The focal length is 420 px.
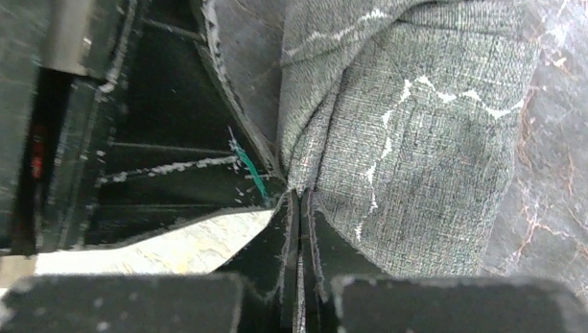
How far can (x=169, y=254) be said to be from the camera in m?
0.193

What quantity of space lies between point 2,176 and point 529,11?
166 millimetres

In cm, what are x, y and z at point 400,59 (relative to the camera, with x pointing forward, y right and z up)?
(14.2, 3.7, 3.7)

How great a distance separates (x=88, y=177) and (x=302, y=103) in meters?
0.074

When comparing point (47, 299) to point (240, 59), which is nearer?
point (47, 299)

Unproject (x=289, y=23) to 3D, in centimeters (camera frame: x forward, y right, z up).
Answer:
(14.7, -0.2, 5.1)

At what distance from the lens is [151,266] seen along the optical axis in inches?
7.70

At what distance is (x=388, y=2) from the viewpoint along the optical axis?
129mm

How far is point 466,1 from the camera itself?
5.24 inches

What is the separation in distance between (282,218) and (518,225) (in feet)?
0.335

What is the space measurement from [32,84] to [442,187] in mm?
124

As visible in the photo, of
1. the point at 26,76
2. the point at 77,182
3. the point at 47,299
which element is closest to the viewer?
the point at 47,299

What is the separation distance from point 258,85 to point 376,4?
61 mm

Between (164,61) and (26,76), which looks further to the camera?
(164,61)

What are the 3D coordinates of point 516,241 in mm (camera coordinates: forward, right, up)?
(161, 88, -29)

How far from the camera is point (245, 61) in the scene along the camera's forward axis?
0.559ft

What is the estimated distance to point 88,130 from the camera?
8.8 centimetres

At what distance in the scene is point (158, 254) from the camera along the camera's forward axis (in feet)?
0.636

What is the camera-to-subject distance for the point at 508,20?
0.428 ft

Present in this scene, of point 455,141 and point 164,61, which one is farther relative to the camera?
point 455,141

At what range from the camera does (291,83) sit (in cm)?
14.7

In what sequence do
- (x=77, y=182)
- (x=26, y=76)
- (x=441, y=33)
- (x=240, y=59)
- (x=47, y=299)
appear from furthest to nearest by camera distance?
1. (x=240, y=59)
2. (x=441, y=33)
3. (x=77, y=182)
4. (x=26, y=76)
5. (x=47, y=299)

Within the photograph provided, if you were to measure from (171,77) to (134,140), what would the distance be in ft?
0.065
